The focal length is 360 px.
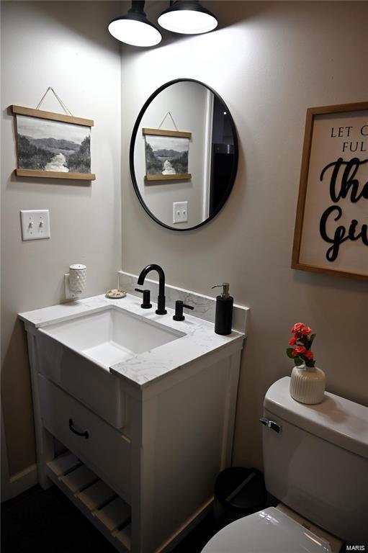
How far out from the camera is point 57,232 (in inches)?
64.8

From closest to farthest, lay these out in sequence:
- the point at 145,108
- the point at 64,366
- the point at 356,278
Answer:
the point at 356,278 → the point at 64,366 → the point at 145,108

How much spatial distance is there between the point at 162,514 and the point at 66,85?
1.77 meters

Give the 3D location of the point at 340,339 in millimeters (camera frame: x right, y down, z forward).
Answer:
(534, 215, 1247)

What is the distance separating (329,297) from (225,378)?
54 centimetres

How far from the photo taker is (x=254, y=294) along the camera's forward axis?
144 centimetres

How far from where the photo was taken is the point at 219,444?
1585 mm

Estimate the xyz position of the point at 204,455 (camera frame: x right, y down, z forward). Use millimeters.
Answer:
(86, 741, 1510)

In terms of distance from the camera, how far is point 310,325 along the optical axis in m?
1.31

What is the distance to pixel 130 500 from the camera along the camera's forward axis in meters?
1.30

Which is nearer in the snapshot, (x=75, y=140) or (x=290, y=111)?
(x=290, y=111)

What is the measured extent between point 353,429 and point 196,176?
3.58 feet

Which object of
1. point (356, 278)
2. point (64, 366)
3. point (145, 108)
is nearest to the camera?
point (356, 278)

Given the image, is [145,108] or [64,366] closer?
[64,366]

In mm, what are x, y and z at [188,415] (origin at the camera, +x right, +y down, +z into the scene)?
(16, 518, 1363)

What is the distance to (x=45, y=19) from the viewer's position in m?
1.44

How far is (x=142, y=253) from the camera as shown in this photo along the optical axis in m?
1.83

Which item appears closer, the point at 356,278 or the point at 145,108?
the point at 356,278

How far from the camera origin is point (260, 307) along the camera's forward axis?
1.44 m

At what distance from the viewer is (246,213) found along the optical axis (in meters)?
1.42

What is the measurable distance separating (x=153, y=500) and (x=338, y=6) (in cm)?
174

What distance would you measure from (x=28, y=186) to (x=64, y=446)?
126cm

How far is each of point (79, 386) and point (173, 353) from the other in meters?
0.38
